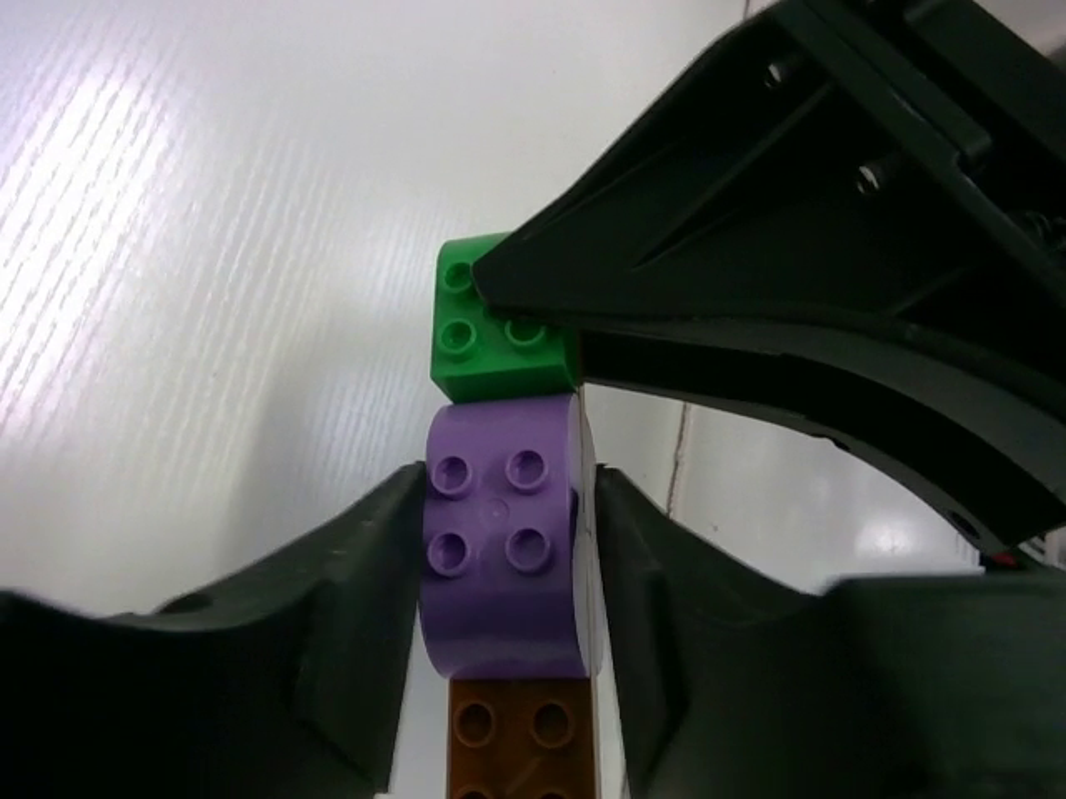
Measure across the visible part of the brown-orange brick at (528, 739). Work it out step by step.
Physical size: about 3.0 cm
Endpoints: (450, 739), (592, 739)
Apparent size = 592 - 450 = 142 px
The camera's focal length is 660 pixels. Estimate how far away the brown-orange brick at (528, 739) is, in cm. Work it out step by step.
Depth = focal length * physical size / apparent size = 660 * 3.0 / 142 = 13.9 cm
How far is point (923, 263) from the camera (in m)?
0.110
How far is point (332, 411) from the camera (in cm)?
26.5
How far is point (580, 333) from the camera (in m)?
0.173
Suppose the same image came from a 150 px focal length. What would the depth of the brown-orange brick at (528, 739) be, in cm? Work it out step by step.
Depth = focal length * physical size / apparent size = 150 * 3.0 / 142 = 3.2 cm
